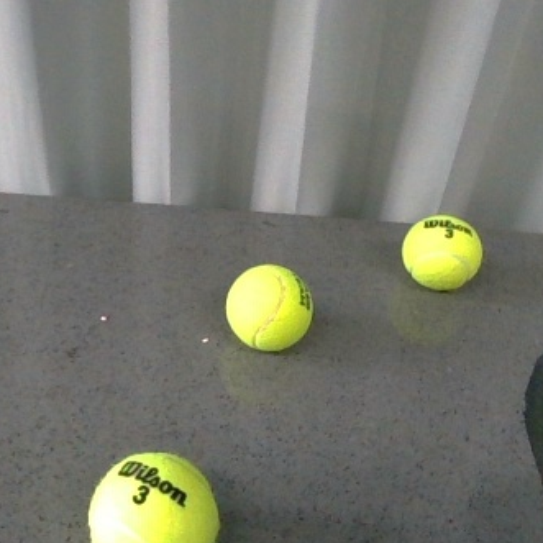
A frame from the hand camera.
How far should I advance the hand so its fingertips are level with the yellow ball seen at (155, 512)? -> 13.5 centimeters.
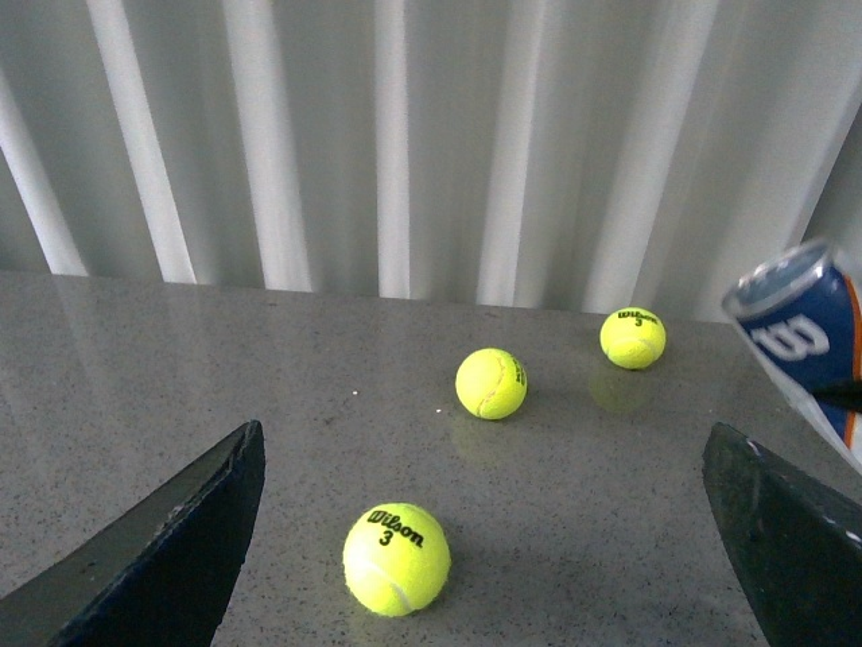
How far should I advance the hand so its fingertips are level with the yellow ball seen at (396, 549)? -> 13.6 centimeters.
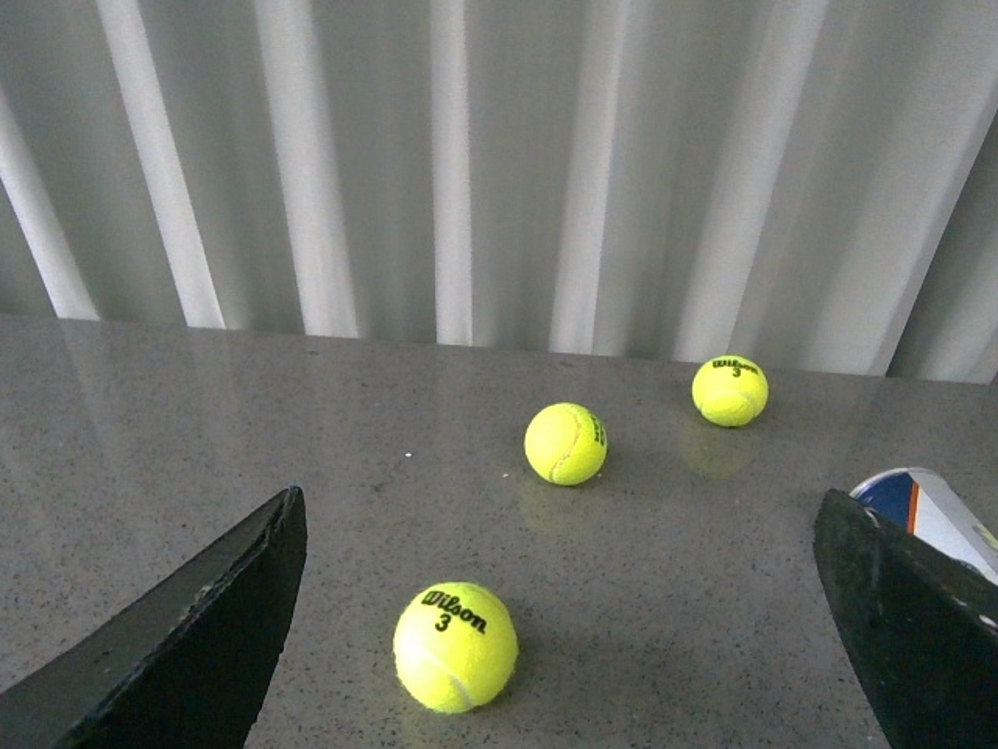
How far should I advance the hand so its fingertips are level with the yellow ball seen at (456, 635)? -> 13.6 centimeters.
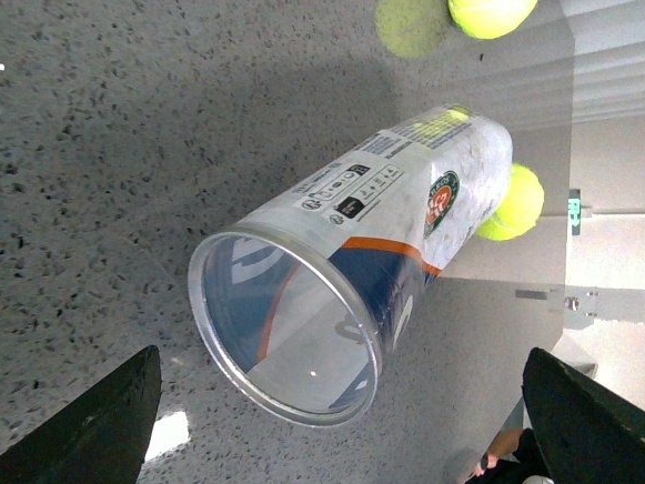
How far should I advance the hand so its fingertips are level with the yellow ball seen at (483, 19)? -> 31.3 centimeters.
